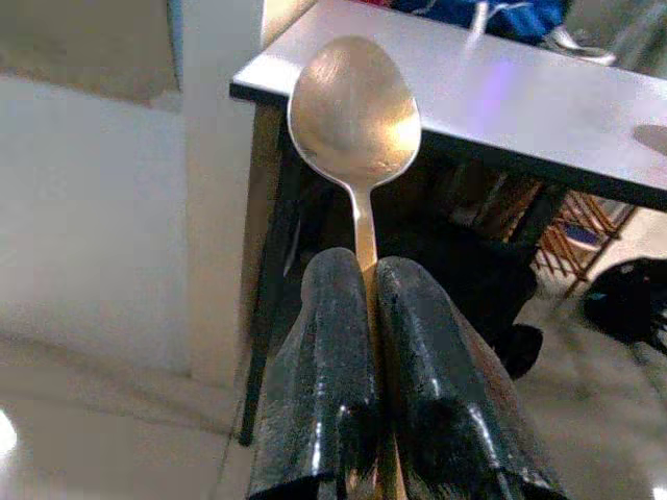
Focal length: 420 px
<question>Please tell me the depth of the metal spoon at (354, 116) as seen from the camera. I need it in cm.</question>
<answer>13.3</answer>
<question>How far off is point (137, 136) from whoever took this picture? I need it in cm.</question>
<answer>57.5</answer>
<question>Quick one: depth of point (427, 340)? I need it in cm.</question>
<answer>6.5</answer>
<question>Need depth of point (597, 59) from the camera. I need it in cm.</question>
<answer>98.9</answer>
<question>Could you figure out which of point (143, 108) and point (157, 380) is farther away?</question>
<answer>point (157, 380)</answer>
